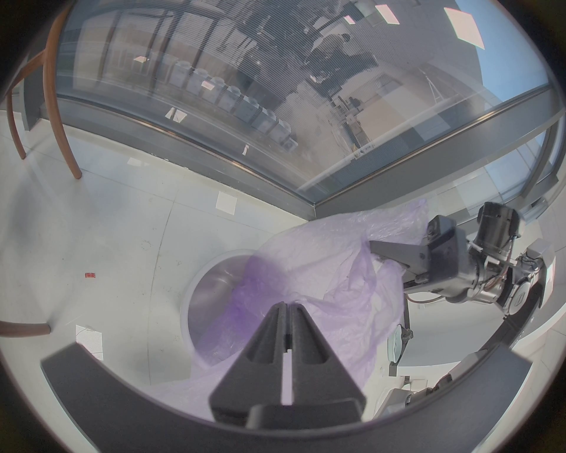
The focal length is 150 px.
**i need the depth for the spot at pixel 156,280
Roughly is fine. Write numbers in words.**
Twelve inches

**i need the depth for the spot at pixel 330,162
Roughly is fine. Write numbers in words.**
Twenty-three inches

**i need the depth for the spot at pixel 210,226
Roughly is fine. Write numbers in words.**
Nineteen inches

**i need the depth for the spot at pixel 322,102
Roughly is fine. Write numbers in words.**
Fifteen inches

**i need the depth for the spot at pixel 314,103
Roughly is fine. Write numbers in words.**
Fifteen inches

